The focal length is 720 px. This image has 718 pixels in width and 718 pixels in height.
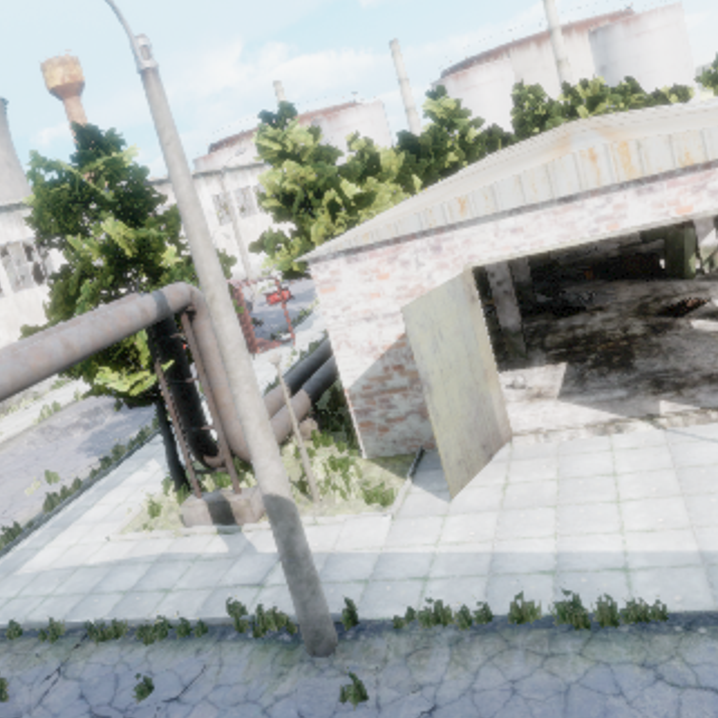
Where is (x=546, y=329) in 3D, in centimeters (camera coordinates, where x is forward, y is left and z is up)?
(2350, -589, 104)

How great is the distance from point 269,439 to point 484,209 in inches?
285

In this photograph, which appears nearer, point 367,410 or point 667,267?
point 367,410

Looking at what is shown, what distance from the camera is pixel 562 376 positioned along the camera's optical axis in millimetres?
19063

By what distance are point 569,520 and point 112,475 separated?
537 inches

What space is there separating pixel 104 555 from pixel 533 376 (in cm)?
1159

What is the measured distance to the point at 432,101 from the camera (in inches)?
2417

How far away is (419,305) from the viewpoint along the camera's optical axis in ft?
44.8

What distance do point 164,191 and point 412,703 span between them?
45.6 metres

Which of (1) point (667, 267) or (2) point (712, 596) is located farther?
(1) point (667, 267)

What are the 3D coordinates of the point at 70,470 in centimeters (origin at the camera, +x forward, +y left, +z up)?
(2248, 925, -350)

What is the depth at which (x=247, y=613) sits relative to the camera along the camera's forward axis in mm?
12021

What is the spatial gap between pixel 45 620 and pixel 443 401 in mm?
8569

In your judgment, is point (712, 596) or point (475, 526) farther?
point (475, 526)

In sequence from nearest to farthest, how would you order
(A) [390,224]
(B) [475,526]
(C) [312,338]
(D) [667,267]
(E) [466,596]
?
(E) [466,596] → (B) [475,526] → (A) [390,224] → (D) [667,267] → (C) [312,338]

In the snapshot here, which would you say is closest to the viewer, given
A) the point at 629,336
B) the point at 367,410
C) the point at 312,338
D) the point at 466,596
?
the point at 466,596

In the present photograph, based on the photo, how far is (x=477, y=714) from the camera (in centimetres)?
913

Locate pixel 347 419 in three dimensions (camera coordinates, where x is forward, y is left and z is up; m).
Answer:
(19.12, 0.38, -1.51)

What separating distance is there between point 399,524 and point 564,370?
7.74 metres

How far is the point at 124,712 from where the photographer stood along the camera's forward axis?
1067 centimetres

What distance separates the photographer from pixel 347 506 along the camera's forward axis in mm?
15239

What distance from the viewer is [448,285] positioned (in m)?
14.5

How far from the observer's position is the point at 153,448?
22508 millimetres
